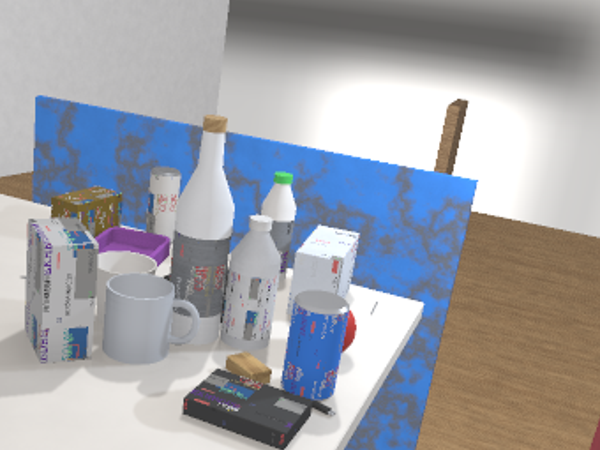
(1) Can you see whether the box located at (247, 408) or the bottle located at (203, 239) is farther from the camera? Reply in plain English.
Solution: The bottle is further away.
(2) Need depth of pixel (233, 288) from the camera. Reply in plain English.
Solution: About 1.07 m from the camera.
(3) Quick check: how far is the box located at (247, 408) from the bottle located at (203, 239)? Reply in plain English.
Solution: I get 0.24 m.
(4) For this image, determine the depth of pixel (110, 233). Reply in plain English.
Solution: Estimated at 1.38 m.
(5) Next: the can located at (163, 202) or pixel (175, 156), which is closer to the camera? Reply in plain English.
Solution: the can located at (163, 202)
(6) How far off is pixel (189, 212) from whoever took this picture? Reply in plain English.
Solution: Pixel (189, 212) sits about 1.02 m away.
